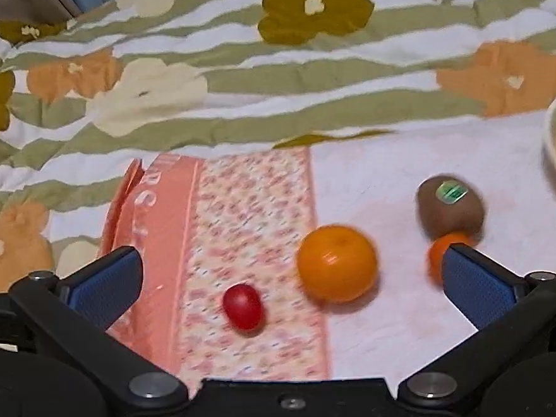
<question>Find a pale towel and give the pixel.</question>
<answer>(x=417, y=333)</answer>
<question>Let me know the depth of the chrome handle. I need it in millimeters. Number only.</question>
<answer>chrome handle not found</answer>
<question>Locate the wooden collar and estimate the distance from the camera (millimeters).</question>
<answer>not in view</answer>
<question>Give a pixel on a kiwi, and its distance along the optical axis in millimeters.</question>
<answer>(x=450, y=206), 335 millimeters</answer>
